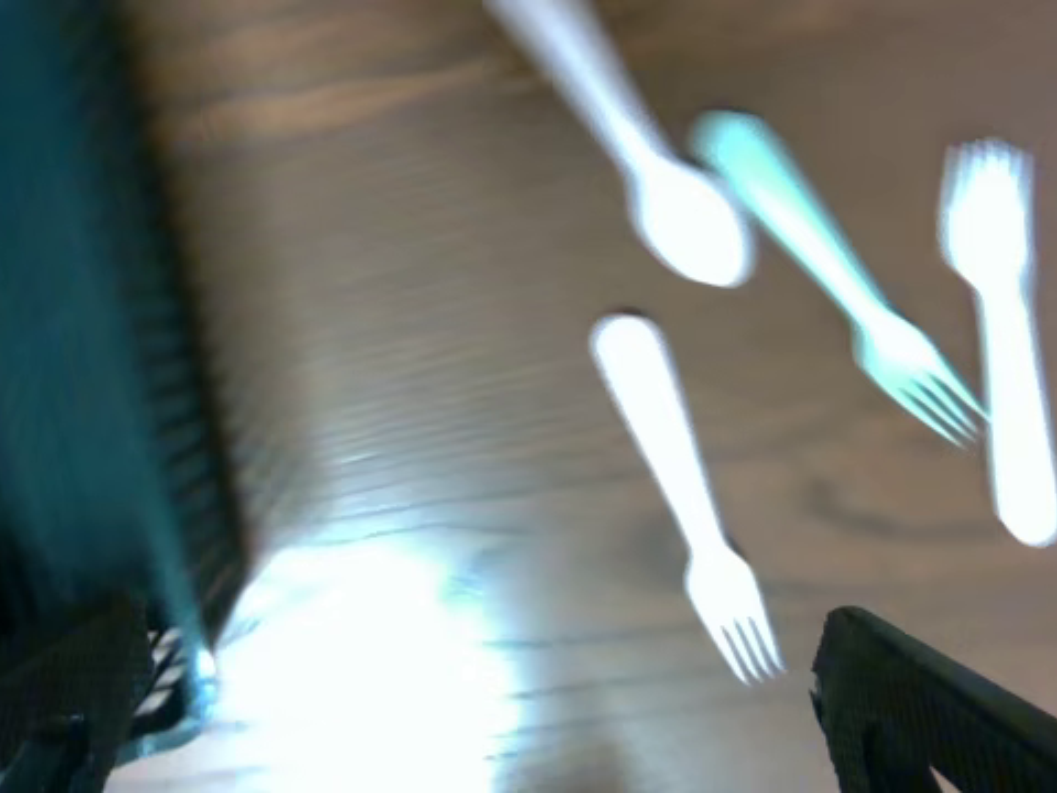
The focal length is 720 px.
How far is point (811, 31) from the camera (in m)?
0.282
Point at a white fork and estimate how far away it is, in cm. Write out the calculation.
Position in the image: (989, 245)
Endpoints: (981, 142), (1016, 535)
Apparent span = √((1016 − 981)² + (535 − 142)²) = 395 px
True span ≈ 16.5 cm
Depth = focal length × true span / apparent span = 720 × 16.5 / 395 = 30.1 cm
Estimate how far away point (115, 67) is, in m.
0.272
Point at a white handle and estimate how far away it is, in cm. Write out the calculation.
Position in the image: (626, 344)
Endpoints: (616, 316), (708, 547)
Apparent span = √((708 − 616)² + (547 − 316)²) = 249 px
True span ≈ 10.6 cm
Depth = focal length × true span / apparent span = 720 × 10.6 / 249 = 30.7 cm
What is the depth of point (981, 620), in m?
0.307
